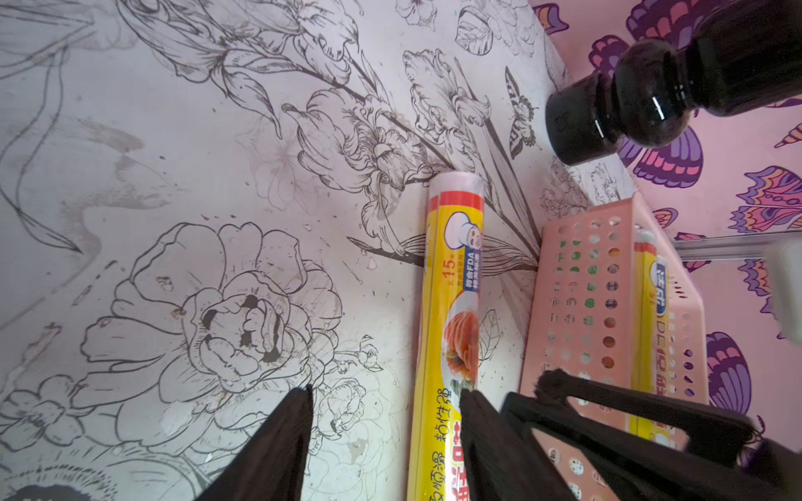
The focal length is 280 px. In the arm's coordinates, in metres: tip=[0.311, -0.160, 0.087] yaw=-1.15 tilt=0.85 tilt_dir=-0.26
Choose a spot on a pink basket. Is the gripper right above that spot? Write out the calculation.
Pink basket: pixel (580, 324)
Where the gripper would land: (308, 361)
Error right in the picture ≈ 0.219 m
Error up in the picture ≈ 0.008 m
Picture right, in the arm's axes = (cos(yaw), sin(yaw)) = (cos(-1.15), sin(-1.15)) = (0.408, -0.913)
Picture up, in the arm's axes = (-sin(yaw), cos(yaw)) = (0.913, 0.408)
Move = error right × picture right + error up × picture up = 0.219 × (0.408, -0.913) + 0.008 × (0.913, 0.408) = (0.097, -0.197) m
New position = tip + move = (0.311, -0.160) + (0.097, -0.197) = (0.408, -0.357) m
Distance to move = √(0.097² + (-0.197)²) = 0.220 m
Lined up (within 0.02 m)? 0.220 ≥ 0.02, so no
